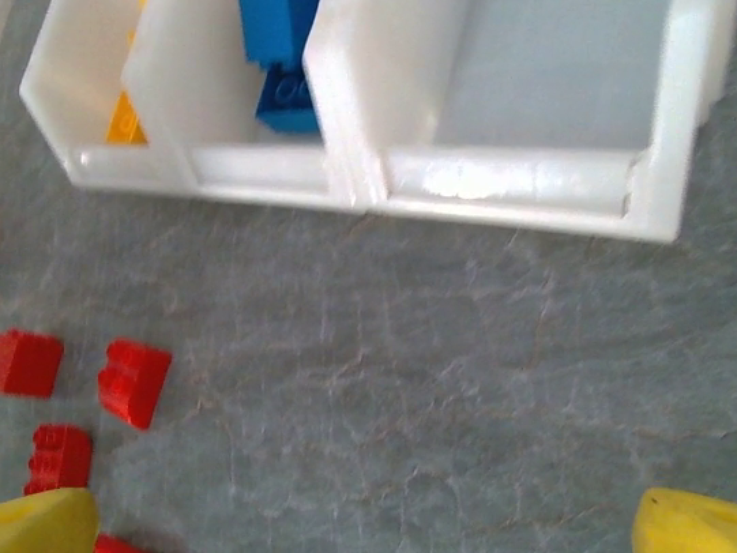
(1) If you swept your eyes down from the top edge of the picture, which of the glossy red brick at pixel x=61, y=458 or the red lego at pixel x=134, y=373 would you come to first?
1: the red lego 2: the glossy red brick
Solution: 1
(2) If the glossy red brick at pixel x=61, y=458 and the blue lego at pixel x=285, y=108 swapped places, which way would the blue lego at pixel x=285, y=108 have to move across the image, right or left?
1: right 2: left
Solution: 2
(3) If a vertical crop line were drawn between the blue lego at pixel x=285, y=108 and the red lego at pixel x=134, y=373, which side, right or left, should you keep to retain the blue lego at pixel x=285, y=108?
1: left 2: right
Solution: 2
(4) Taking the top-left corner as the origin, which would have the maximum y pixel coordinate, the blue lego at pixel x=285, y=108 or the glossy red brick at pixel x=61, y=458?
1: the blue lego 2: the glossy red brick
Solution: 2
